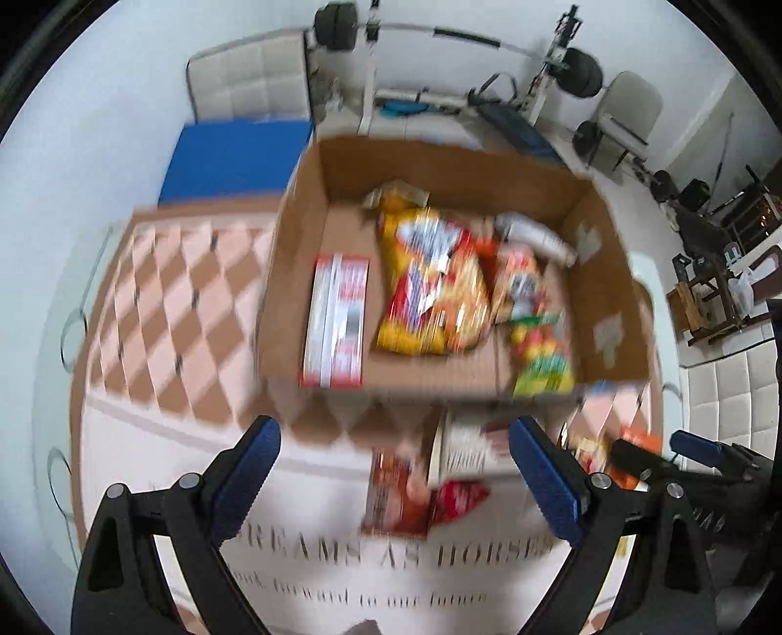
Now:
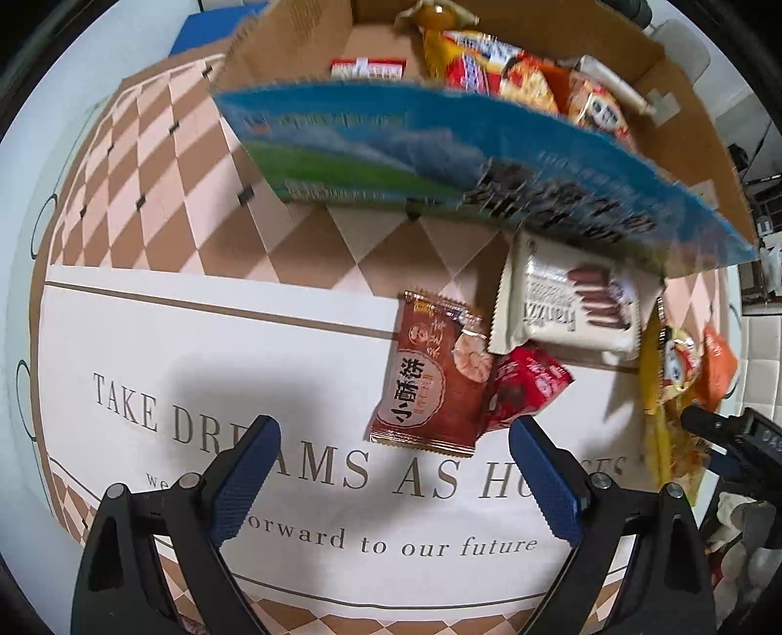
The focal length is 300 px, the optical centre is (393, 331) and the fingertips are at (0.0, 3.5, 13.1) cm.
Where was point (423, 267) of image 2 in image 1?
[387, 433]
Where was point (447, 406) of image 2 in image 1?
[405, 515]
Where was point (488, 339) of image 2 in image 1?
[427, 478]
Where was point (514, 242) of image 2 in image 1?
[442, 416]
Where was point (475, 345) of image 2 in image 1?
[420, 481]
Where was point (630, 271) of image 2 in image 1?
[541, 409]
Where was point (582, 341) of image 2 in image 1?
[490, 473]
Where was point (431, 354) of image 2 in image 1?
[393, 486]
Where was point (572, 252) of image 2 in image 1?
[485, 414]
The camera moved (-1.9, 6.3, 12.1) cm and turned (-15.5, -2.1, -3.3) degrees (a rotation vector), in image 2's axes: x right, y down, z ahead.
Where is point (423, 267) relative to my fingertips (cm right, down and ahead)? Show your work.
In image 1: (387, 433)
Lens distortion: too large to triangulate
Depth by eye ≈ 18.7 cm
Right of the camera = (x - centre x) × depth / focal length = (423 - 393) × 18.7 / 300 = 1.9 cm
Down from the camera = (y - centre y) × depth / focal length = (267 - 331) × 18.7 / 300 = -4.0 cm
From the fingertips = (right, down, depth) - fingertips = (1.9, -4.0, 18.7) - (0.0, 3.5, 13.1) = (1.9, -7.5, 5.6) cm
Between the fingers? no
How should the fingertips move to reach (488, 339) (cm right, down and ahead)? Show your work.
In image 1: (427, 478)
Lens distortion: small
Without the rotation = (427, 478) rotated by (15.5, 2.1, 3.3) degrees = (429, 389)
Disparity in x = 429 - 488 = -59 px
Pixels from centre = 429 - 393 = 36 px
Depth = (focal length × move right - pixels from centre × move ahead) / disparity = (300 × (-1.9) - 36 × 12.1) / (-59) = (-570 - 435.6) / (-59) = -1005.6 / (-59) = 17.0 cm
Right of the camera ≈ 5.6 cm
Down from the camera ≈ 0.4 cm
From the fingertips = (right, down, depth) - fingertips = (5.6, 0.4, 17.0) - (0.0, 3.5, 13.1) = (5.6, -3.1, 3.9) cm
Between the fingers? no
